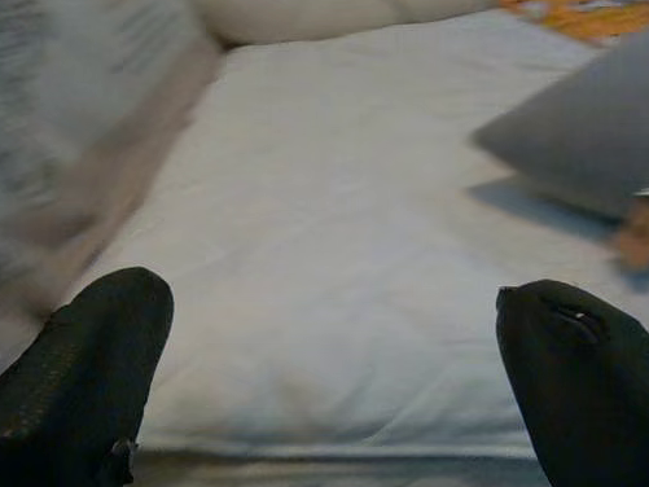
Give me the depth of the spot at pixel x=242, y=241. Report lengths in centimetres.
55.8cm.
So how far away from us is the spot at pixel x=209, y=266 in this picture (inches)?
20.6in.
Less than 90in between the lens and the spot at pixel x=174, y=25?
Yes.
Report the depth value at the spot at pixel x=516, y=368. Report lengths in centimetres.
9.5cm.
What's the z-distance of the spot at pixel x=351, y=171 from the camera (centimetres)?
66.6cm.
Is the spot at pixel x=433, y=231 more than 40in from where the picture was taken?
No.
